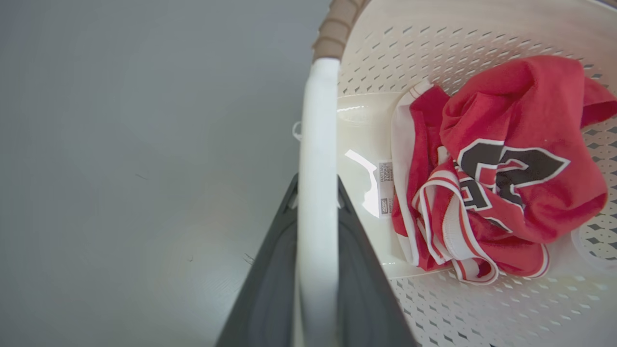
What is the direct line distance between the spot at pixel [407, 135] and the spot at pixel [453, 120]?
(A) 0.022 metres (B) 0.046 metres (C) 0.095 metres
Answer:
(B)
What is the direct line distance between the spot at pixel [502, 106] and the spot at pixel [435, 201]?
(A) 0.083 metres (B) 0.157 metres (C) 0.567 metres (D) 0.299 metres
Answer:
(A)
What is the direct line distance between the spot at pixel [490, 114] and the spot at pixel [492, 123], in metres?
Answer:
0.007 metres
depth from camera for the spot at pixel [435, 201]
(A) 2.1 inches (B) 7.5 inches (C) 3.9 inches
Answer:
(B)
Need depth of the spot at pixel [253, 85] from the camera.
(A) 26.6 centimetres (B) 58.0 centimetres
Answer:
(A)
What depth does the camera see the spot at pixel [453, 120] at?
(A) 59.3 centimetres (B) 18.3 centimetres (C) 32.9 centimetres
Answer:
(B)
